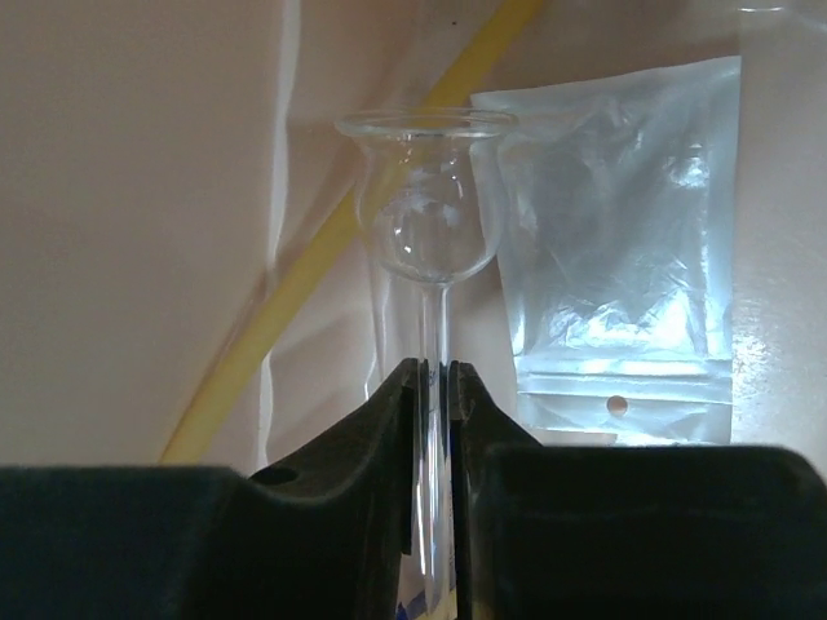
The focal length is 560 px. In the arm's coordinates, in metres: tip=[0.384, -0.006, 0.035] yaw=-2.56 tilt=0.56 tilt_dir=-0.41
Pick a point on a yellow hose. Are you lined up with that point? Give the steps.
Yellow hose: pixel (463, 78)
Going straight down, the gripper lands at: (460, 348)
Error right in the image ≈ -0.001 m
Error up in the image ≈ 0.073 m
Image right, in the arm's axes = (cos(yaw), sin(yaw)) = (cos(-2.56), sin(-2.56)) = (-0.836, -0.549)
Image up, in the arm's axes = (-sin(yaw), cos(yaw)) = (0.549, -0.836)
Move = error right · image right + error up · image up = -0.001 · (-0.836, -0.549) + 0.073 · (0.549, -0.836) = (0.041, -0.060) m
Goal = tip + move = (0.384, -0.006) + (0.041, -0.060) = (0.425, -0.066) m
Length of the move = √(0.041² + (-0.060)²) = 0.073 m
Lined up (within 0.02 m)? 0.073 ≥ 0.02, so no
